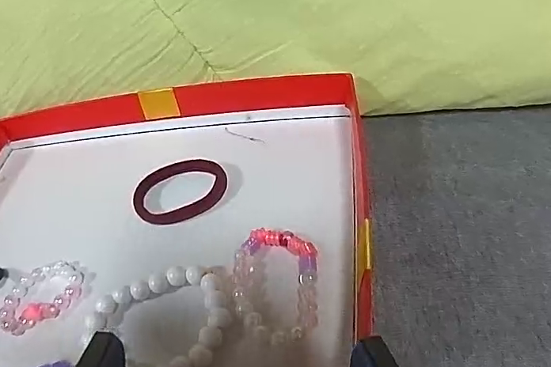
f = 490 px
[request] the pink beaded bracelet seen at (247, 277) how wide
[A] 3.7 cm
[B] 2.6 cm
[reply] A
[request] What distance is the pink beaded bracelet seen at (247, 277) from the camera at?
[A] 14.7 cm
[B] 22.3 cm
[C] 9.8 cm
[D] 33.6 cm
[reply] B
